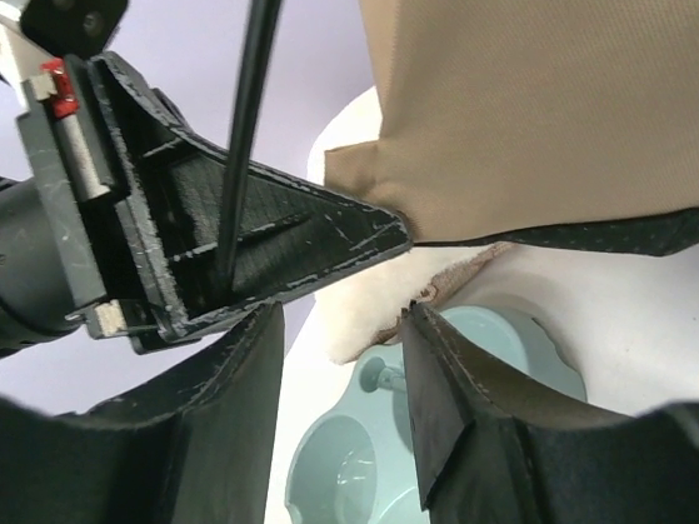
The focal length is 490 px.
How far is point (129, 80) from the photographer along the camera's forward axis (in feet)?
0.52

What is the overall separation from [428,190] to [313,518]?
15.91 inches

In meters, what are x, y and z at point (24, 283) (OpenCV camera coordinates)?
(-0.105, 0.007, 0.155)

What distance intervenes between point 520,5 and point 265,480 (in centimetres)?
12.6

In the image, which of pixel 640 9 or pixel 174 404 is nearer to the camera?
pixel 174 404

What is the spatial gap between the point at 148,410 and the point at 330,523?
0.45 meters

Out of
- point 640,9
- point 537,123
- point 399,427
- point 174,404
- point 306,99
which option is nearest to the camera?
point 174,404

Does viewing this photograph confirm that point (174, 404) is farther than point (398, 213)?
No

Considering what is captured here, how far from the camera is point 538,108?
12.8 cm

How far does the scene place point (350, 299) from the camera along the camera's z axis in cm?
45.8

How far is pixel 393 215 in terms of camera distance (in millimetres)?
163

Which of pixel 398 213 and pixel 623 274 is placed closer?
pixel 398 213

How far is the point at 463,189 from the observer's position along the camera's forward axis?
0.512ft

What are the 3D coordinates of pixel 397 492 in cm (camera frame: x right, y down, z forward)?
(3.7, 17.7, 37.7)

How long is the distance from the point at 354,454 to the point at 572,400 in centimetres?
42.5

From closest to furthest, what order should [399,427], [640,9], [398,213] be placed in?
[640,9] < [398,213] < [399,427]

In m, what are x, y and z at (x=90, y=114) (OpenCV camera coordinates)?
(-0.081, -0.046, 0.151)

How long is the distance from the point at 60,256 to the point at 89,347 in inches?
21.18

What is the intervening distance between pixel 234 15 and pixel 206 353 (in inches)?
23.82

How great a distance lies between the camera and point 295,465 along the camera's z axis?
0.48 meters

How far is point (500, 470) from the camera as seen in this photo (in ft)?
0.20

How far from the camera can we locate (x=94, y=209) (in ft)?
0.49

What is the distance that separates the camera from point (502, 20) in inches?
4.44
